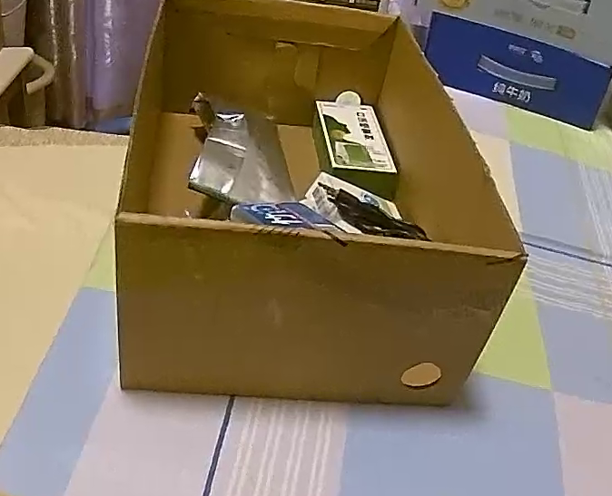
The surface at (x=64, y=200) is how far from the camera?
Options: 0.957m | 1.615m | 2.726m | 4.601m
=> 0.957m
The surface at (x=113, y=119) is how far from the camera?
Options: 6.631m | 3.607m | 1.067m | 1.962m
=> 1.962m
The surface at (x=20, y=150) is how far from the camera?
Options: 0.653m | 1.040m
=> 1.040m
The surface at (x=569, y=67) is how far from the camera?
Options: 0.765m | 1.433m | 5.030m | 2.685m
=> 0.765m
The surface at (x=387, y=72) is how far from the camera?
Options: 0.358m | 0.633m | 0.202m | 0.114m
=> 0.633m
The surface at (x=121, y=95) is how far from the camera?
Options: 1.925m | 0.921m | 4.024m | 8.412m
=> 1.925m
